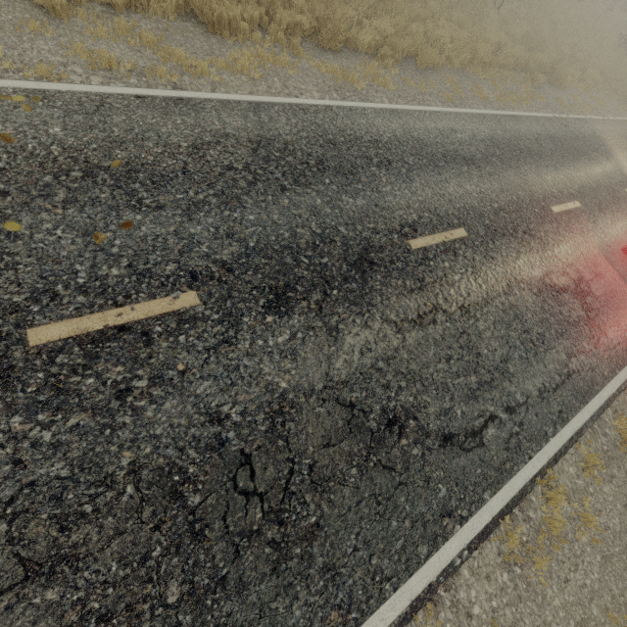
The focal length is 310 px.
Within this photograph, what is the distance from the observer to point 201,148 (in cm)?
458

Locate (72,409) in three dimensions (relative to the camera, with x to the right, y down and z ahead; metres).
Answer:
(-2.09, 0.83, 2.72)

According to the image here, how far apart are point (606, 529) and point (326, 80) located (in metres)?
9.55

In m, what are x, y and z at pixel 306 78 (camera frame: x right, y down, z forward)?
(-0.16, -5.09, 6.80)

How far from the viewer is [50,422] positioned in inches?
103

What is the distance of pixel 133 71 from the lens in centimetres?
510

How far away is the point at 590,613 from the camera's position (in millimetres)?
3859

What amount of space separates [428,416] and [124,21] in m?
7.85

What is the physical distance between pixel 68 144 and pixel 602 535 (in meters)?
8.82

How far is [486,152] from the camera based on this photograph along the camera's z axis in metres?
7.76

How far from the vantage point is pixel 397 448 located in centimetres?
366

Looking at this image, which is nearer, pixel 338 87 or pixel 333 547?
pixel 333 547

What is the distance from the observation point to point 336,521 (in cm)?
312

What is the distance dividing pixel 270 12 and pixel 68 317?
309 inches

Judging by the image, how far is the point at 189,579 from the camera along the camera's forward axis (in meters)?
2.55

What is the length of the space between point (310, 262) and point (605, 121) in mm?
16687

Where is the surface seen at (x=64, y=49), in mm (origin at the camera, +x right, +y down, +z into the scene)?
(-3806, -4030, 4785)

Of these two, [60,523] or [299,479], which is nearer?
[60,523]

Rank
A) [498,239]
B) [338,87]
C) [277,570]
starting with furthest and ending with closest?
[338,87] > [498,239] > [277,570]

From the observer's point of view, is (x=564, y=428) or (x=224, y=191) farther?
(x=564, y=428)

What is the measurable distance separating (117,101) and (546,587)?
8.52 metres

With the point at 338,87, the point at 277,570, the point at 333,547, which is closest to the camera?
the point at 277,570

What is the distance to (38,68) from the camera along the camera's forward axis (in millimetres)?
4285
